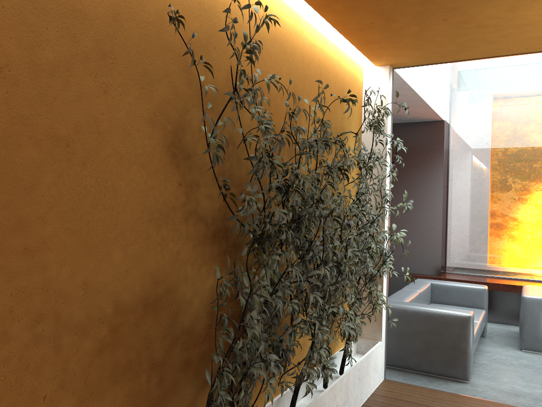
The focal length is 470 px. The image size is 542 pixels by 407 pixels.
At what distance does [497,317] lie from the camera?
6830mm

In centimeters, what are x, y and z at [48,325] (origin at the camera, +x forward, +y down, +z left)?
(162, 42, 77)

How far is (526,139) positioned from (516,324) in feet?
9.00

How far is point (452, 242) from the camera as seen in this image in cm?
758

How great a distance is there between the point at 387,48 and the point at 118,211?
293 cm

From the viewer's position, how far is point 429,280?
643 centimetres

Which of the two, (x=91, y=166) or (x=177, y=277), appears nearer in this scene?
(x=91, y=166)

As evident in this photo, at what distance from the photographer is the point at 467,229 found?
24.5 feet

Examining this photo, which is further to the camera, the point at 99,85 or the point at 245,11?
the point at 245,11

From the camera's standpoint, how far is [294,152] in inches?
128

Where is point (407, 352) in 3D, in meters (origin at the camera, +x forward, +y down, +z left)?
(4.74, 1.51, -1.38)

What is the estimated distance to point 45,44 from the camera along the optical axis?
62.3 inches

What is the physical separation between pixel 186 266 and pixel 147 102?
786 mm

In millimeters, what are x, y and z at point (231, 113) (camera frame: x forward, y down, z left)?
(2562, -490, 218)

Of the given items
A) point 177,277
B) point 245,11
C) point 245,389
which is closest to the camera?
point 245,389

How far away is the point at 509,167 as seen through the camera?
7.18 m

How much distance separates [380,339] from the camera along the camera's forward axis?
443cm

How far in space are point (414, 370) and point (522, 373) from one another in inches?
44.4

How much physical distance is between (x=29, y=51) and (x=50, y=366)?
42.0 inches

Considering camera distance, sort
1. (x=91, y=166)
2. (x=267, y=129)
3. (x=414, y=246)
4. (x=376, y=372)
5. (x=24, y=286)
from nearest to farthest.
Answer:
(x=24, y=286) < (x=91, y=166) < (x=267, y=129) < (x=376, y=372) < (x=414, y=246)

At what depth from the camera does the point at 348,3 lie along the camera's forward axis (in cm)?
308

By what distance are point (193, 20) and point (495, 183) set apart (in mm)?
6352

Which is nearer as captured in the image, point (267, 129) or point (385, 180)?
point (267, 129)
